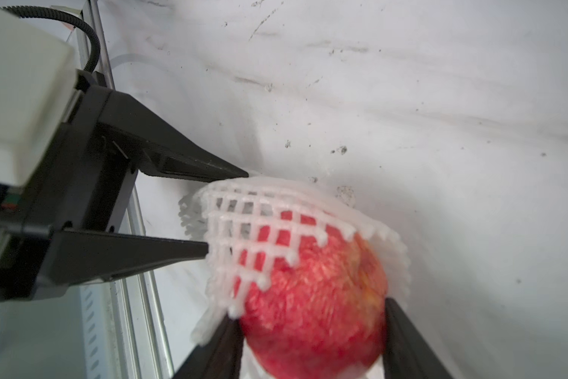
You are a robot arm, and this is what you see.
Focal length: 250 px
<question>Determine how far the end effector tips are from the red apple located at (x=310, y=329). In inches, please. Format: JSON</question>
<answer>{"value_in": 0.9}</answer>
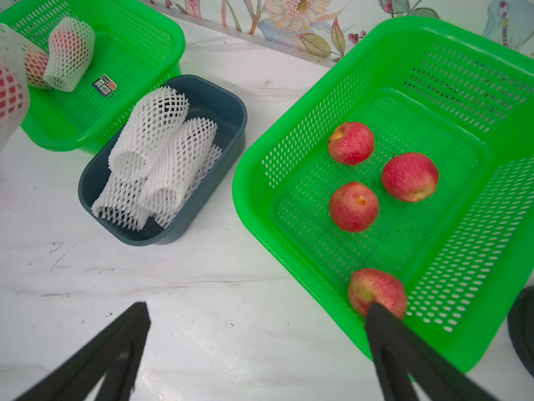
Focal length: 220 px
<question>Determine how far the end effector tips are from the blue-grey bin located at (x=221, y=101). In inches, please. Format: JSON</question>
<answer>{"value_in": 13.2}</answer>
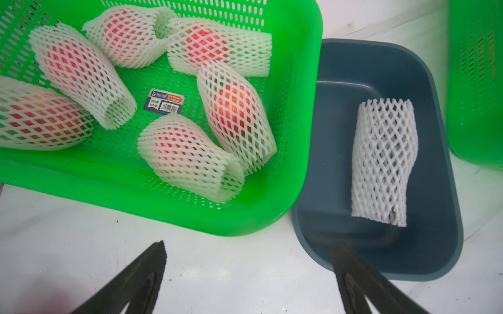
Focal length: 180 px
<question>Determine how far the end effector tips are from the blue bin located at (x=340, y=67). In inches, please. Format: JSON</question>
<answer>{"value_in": 10.0}</answer>
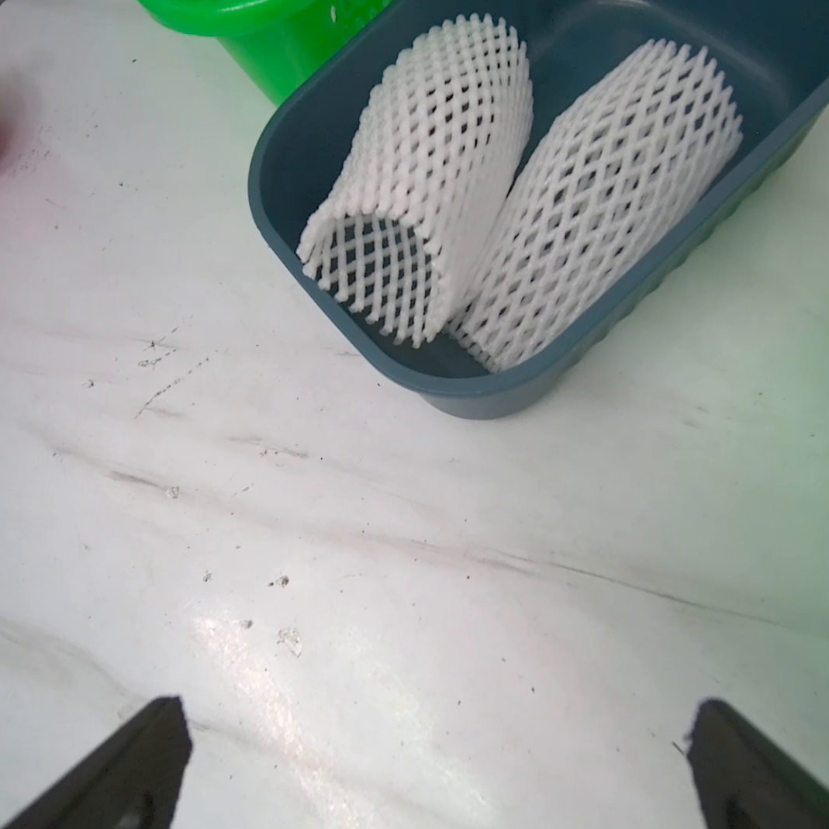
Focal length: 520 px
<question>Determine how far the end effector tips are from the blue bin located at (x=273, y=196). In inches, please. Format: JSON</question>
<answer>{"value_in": 8.3}</answer>
